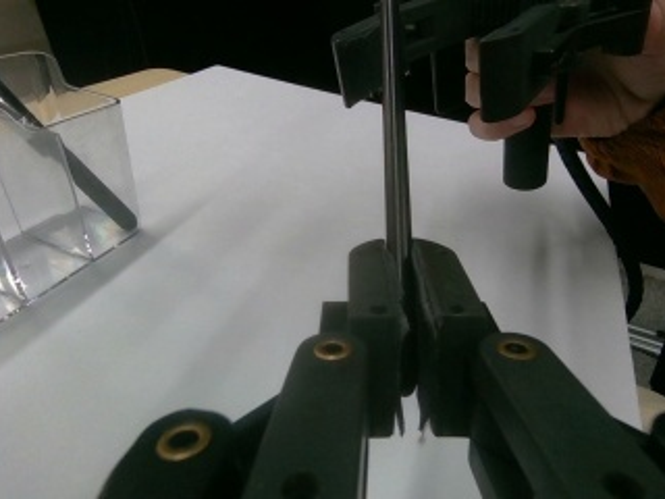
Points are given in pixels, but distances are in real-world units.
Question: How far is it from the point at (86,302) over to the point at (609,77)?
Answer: 30.7 centimetres

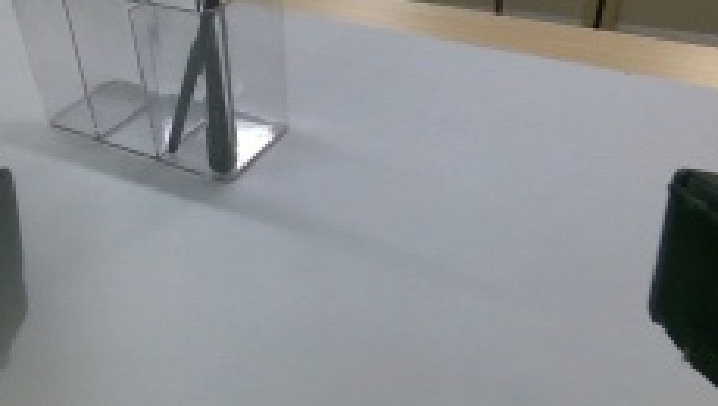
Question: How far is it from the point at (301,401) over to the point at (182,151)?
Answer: 14.2 centimetres

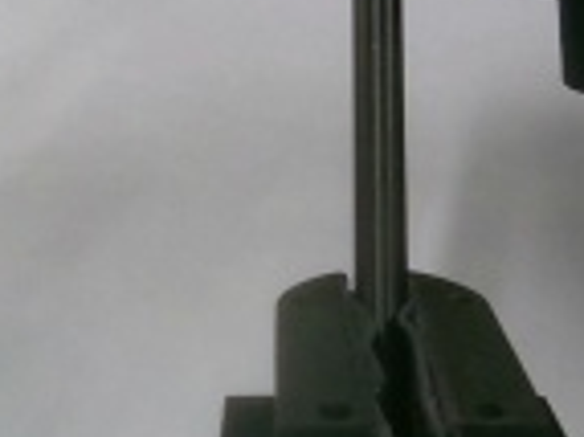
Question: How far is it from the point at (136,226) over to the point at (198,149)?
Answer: 5.6 centimetres

